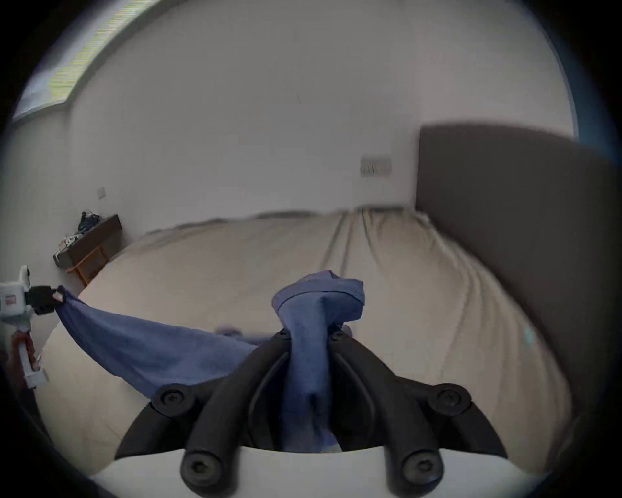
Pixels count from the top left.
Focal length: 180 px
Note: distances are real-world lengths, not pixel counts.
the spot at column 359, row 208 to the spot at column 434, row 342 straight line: 33 inches
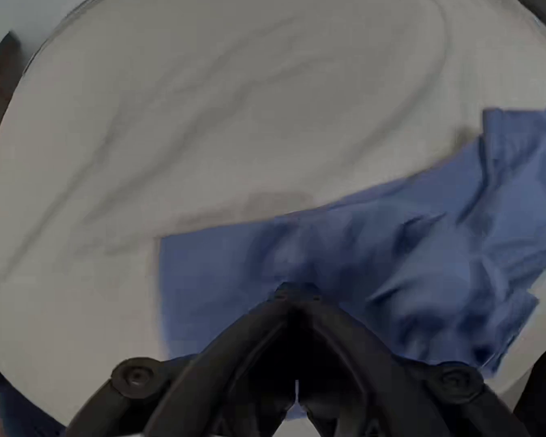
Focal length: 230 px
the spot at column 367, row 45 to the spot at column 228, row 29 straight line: 6 inches
